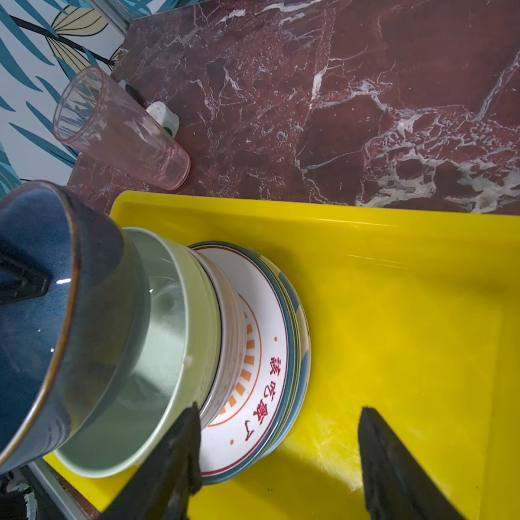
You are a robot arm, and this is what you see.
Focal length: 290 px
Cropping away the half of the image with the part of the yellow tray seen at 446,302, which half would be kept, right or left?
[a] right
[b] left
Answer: b
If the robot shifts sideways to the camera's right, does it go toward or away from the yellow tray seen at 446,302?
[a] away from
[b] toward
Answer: b
